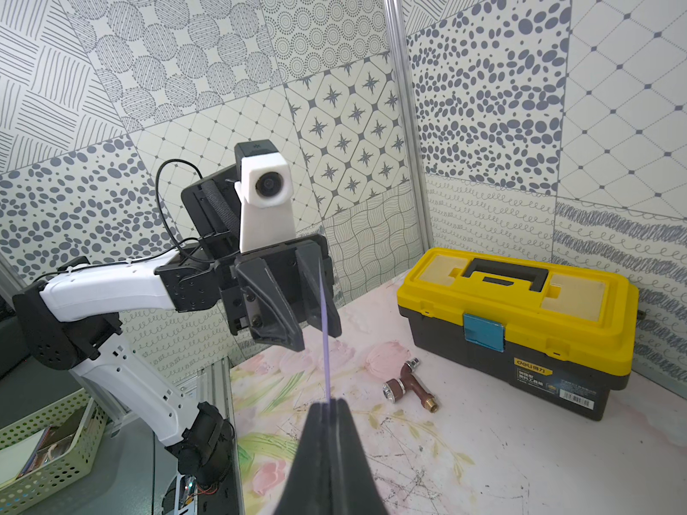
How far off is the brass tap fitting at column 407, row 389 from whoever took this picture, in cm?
61.5
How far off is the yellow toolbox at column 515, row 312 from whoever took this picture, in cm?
48.9
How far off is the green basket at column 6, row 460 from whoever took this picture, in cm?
66.0
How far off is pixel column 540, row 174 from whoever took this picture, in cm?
59.7
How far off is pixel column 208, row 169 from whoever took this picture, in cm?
66.6
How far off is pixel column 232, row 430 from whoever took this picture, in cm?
63.4
